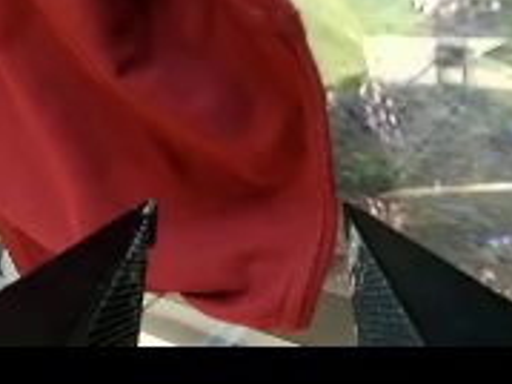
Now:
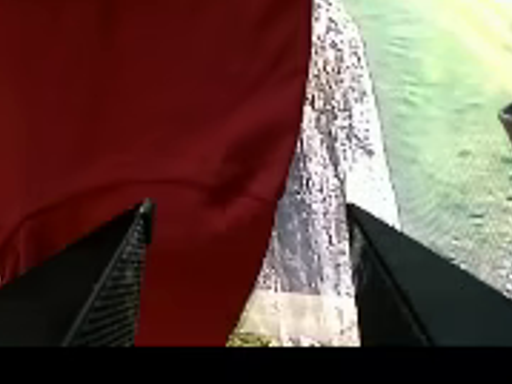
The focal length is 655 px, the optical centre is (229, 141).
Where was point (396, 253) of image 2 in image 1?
on the gripper
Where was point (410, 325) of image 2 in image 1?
on the gripper
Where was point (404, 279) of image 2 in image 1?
on the gripper
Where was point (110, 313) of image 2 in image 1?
on the gripper
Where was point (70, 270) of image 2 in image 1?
on the gripper
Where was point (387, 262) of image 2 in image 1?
on the gripper
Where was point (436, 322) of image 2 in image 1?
on the gripper
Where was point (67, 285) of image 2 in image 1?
on the gripper
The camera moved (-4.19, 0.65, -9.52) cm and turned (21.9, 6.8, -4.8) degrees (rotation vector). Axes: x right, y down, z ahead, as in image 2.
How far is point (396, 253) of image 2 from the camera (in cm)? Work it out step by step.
Match in image 1: it moves with the camera, so can't triangulate
Estimated depth ~ 13.4 cm
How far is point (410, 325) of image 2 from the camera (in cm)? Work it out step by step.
Match in image 1: it moves with the camera, so can't triangulate
Estimated depth ~ 12.1 cm
